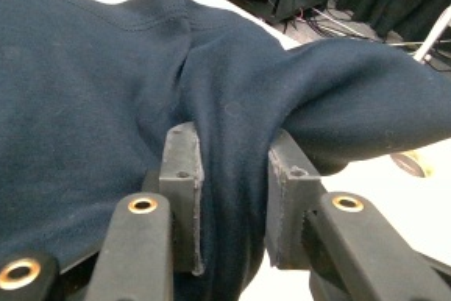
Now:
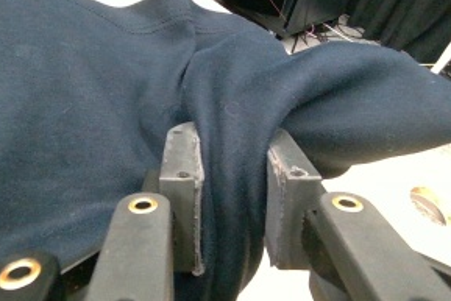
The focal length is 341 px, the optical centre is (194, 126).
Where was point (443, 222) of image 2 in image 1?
[423, 176]
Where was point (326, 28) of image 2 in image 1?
[316, 13]
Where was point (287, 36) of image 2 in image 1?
[277, 22]
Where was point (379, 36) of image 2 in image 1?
[368, 18]
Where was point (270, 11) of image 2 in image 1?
out of view
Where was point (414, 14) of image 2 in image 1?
out of view
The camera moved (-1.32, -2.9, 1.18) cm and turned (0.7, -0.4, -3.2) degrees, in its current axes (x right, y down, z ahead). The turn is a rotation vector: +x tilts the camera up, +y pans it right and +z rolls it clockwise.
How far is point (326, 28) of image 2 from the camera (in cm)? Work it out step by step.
Match in image 1: (316, 13)
Lens distortion: small
Without the rotation = (316, 13) rotated by (-0.7, 0.4, 3.2) degrees = (324, 24)
Parallax in y = 24 - 28 = -4 px, too small to triangulate
Depth ≈ 201.1 cm
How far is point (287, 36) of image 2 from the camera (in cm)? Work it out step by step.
Match in image 1: (277, 22)
Lens distortion: small
Without the rotation = (277, 22) rotated by (-0.7, 0.4, 3.2) degrees = (285, 31)
Parallax in y = 31 - 36 = -5 px, too small to triangulate
Depth ≈ 175.4 cm
